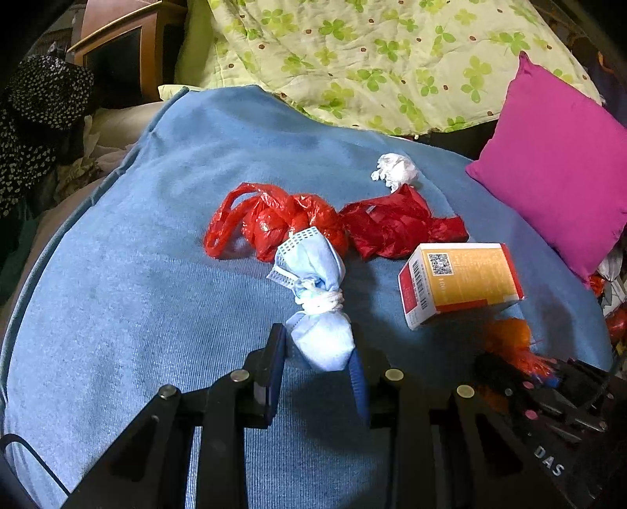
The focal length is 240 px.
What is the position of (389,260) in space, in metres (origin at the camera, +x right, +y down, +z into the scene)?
(0.066, -0.007, 0.200)

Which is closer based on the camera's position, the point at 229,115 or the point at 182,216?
the point at 182,216

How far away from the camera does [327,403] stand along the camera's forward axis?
0.394 feet

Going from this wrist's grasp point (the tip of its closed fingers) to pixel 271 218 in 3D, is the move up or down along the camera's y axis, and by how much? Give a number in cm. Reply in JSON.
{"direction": "up", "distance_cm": 7.1}

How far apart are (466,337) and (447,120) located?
776mm

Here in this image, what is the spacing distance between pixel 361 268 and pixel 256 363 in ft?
0.41

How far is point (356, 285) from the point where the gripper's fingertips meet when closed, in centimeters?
6.4

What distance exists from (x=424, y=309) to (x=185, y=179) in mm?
295

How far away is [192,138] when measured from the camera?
34.0 centimetres

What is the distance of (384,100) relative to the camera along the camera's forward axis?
1.973 ft

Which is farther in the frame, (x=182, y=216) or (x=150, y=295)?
(x=182, y=216)

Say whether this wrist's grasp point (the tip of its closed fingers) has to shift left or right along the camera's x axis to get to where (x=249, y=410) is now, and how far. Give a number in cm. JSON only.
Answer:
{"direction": "left", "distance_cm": 2.1}

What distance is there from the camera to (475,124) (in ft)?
1.68

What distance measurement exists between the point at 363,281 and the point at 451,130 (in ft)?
2.49

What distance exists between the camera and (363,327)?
0.16m

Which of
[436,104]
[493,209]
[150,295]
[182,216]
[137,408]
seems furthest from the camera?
[436,104]

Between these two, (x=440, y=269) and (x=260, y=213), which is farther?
(x=260, y=213)

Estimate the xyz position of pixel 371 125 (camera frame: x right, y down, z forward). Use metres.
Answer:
(0.174, -0.429, 0.614)

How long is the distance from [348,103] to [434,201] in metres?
0.50

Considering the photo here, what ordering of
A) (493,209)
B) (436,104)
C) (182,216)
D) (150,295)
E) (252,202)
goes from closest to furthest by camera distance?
(150,295) → (252,202) → (182,216) → (493,209) → (436,104)

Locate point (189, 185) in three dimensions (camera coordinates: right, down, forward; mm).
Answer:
(-147, -99, 247)

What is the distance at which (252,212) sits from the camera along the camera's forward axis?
17.6 cm

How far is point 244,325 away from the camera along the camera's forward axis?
5.83 inches

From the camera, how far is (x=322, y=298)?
0.12 m

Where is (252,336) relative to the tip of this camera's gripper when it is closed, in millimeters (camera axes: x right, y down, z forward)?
(-38, 7, 14)

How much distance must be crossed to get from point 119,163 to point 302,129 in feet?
1.20

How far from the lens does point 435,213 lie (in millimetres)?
262
